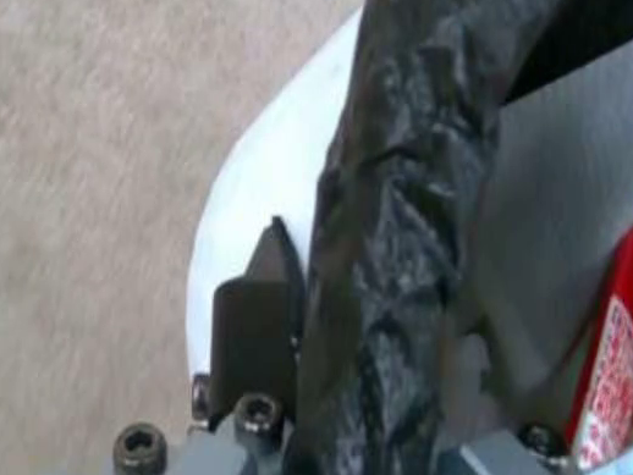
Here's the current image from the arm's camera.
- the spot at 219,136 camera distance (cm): 57.7
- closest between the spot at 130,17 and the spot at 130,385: spot at 130,385
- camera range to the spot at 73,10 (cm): 53.2
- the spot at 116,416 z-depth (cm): 44.3
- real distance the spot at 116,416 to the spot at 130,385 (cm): 2.2
